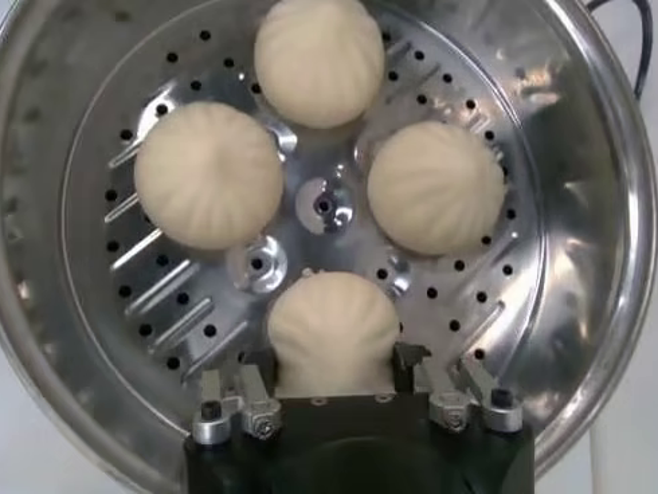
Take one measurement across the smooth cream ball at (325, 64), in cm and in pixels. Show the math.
True size ≈ 6.5 cm
Edge pixels: (255, 64), (383, 64)
Size in the image = 383 - 255 = 128 px
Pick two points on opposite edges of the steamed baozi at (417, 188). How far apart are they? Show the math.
True size ≈ 7.1 cm
Edge pixels: (368, 188), (504, 188)
Size in the image = 504 - 368 = 136 px
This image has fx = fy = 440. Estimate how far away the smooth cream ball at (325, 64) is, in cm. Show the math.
Depth = focal length · true size / size in the image = 440 · 6.5 / 128 = 22.3 cm
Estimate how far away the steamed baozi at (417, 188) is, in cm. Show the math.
Depth = focal length · true size / size in the image = 440 · 7.1 / 136 = 23.0 cm
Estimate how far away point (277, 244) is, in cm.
25.2
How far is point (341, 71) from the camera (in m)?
0.212
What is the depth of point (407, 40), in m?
0.270
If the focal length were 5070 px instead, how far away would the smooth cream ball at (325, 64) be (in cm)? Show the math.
Depth = focal length · true size / size in the image = 5070 · 6.5 / 128 = 257.5 cm
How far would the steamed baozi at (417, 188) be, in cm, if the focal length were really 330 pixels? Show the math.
Depth = focal length · true size / size in the image = 330 · 7.1 / 136 = 17.2 cm
